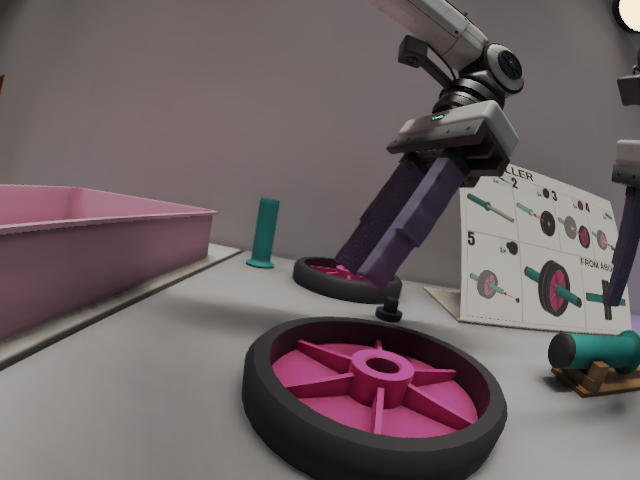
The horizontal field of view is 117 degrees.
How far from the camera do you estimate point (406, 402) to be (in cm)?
17.4

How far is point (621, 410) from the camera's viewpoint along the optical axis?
157 millimetres

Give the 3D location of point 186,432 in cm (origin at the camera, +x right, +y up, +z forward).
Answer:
(-6.7, -9.6, 12.7)

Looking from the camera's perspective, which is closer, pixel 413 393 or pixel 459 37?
pixel 413 393

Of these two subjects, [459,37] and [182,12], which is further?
[182,12]

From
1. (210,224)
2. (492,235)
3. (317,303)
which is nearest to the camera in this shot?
(317,303)

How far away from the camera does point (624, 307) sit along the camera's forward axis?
392 millimetres

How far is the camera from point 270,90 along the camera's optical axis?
0.608 m

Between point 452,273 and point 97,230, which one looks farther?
point 452,273

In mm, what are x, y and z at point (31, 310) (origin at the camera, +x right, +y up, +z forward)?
(-208, -51, 154)

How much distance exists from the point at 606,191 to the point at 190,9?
117.1 cm

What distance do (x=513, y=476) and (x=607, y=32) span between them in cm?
115.8

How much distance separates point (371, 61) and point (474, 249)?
0.442 metres

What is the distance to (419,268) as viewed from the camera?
62.6 centimetres

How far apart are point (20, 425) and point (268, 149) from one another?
60.8cm

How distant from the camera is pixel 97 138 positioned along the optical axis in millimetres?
645

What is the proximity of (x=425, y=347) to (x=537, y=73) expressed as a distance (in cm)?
73.3

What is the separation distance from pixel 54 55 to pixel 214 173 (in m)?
0.786

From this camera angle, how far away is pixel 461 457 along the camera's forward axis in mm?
108

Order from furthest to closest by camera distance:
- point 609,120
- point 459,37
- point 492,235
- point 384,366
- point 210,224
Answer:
point 609,120 → point 210,224 → point 492,235 → point 459,37 → point 384,366

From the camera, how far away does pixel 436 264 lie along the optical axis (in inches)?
24.52

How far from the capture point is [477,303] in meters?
0.394

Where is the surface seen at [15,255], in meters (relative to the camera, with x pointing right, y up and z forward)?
(-0.201, -0.010, 0.137)
